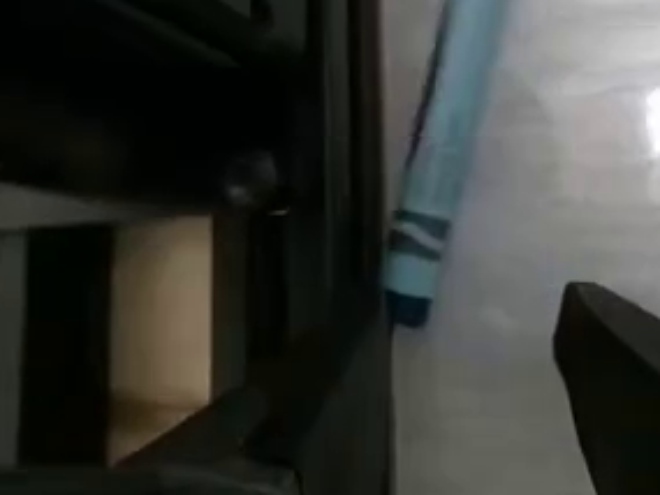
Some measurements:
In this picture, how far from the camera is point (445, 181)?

Roughly 10.8 cm

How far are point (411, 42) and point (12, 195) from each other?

Roughly 6.8 cm

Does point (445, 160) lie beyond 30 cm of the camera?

No

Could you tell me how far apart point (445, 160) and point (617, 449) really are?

Roughly 4.6 cm

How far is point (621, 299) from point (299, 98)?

Roughly 5.2 cm

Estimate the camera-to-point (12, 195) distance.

Roughly 12.4 cm

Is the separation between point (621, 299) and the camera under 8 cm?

No

